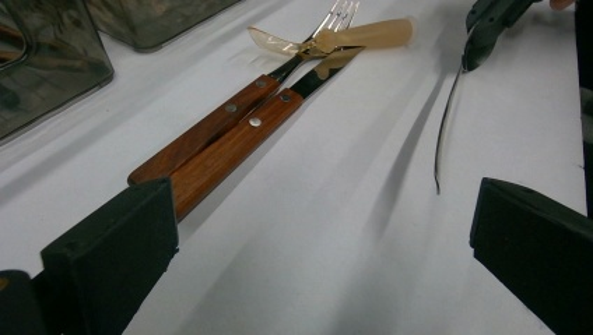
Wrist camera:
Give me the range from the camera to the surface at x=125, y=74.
approx. 185 millimetres
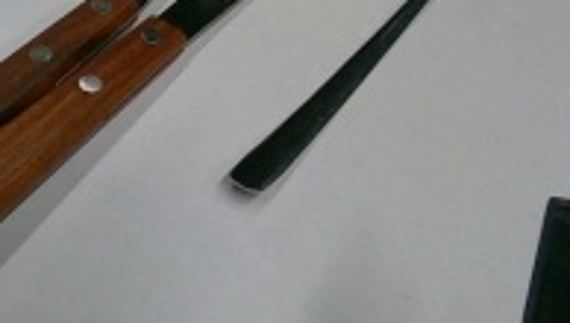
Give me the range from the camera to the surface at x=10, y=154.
approx. 135 millimetres
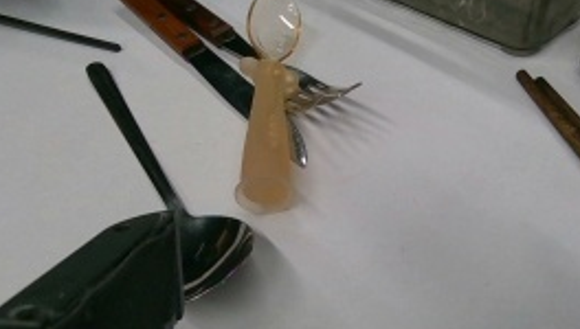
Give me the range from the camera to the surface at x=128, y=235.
approx. 73 millimetres
